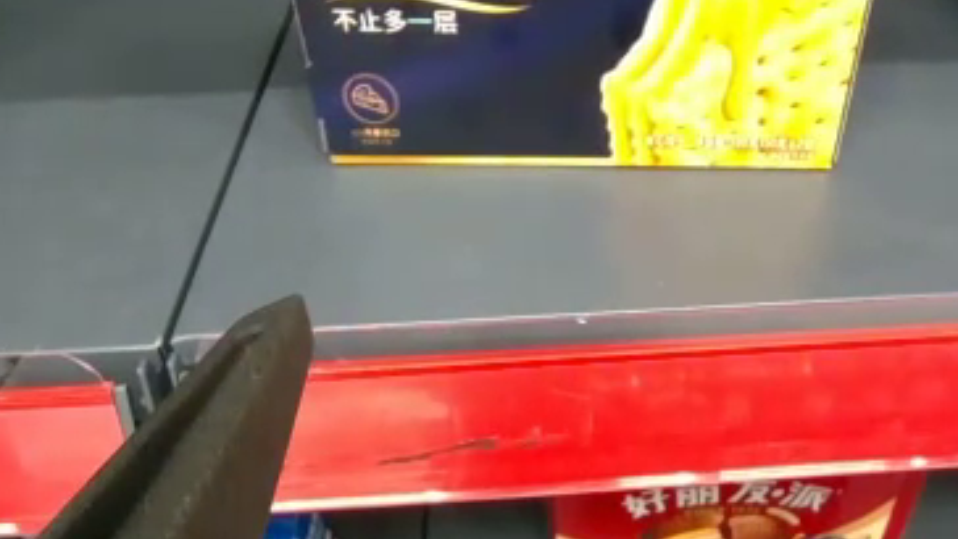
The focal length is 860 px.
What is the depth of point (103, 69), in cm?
32.2
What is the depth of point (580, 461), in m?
0.23
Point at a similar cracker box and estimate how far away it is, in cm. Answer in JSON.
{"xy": [590, 14], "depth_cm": 23.1}
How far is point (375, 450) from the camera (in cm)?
22.3
